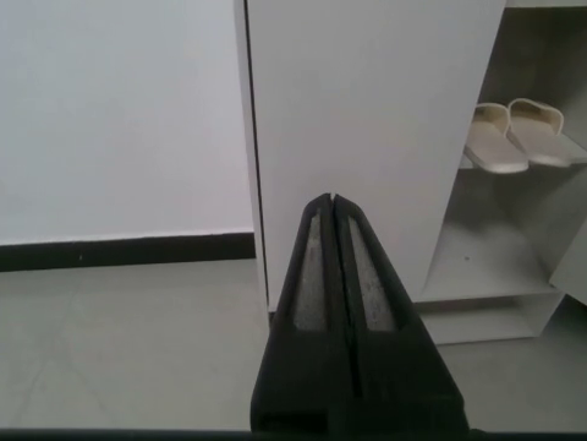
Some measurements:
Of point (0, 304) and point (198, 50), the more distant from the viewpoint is point (0, 304).
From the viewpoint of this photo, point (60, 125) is sixty-five centimetres away.
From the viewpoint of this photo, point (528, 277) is sixty-three centimetres away.
